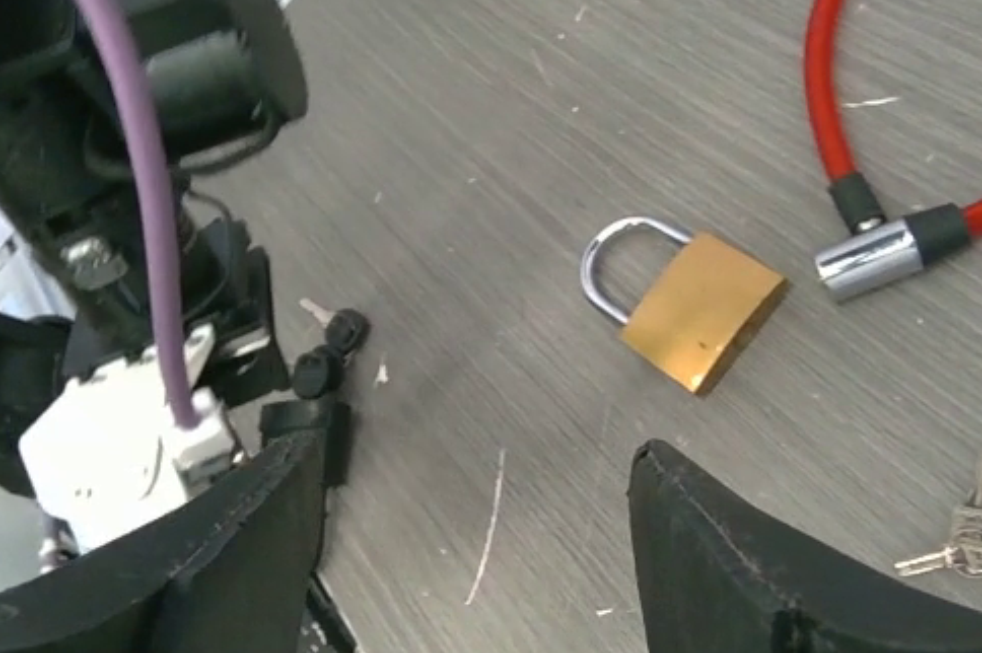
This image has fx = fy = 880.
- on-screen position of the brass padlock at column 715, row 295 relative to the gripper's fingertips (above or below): above
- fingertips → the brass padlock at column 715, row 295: 282 millimetres
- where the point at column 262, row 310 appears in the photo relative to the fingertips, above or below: above
